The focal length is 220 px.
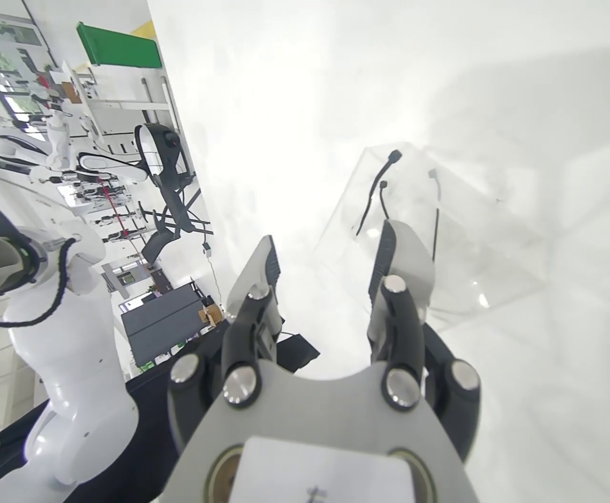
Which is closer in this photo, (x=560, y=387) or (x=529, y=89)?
(x=529, y=89)

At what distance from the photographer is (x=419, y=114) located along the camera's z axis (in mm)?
122

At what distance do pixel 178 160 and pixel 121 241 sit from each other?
4.853 metres

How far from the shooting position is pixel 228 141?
283 mm

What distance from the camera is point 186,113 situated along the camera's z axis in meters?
0.340

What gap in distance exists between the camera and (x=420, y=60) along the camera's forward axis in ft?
0.370

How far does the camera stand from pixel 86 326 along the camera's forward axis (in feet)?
1.035

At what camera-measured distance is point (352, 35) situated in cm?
13.2

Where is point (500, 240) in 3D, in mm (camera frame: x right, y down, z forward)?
(97, 3, 117)

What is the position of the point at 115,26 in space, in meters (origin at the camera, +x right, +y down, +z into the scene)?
(-2.182, -2.186, 2.204)

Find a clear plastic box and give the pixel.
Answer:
[501,266]

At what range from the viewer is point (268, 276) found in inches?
4.09

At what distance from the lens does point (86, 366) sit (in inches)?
12.31

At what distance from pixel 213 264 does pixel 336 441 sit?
3740 millimetres

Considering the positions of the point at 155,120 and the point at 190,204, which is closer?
the point at 190,204

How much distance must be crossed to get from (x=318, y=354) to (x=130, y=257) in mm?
7321

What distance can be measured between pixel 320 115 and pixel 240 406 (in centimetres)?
18.1

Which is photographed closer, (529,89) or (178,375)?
(178,375)
